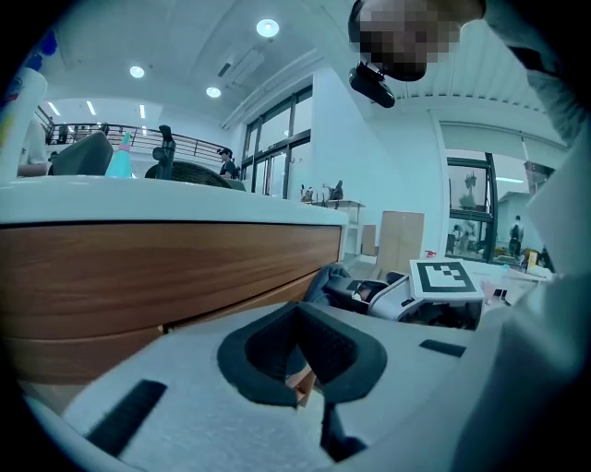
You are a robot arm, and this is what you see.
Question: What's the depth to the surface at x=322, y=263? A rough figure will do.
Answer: 9 inches

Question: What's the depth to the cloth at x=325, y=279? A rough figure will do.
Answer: 8 inches

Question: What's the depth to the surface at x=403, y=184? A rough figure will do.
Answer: 68 inches

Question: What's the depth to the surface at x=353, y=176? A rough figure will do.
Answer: 87 inches

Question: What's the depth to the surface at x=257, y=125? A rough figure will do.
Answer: 173 inches

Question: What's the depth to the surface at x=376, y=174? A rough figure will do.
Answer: 77 inches

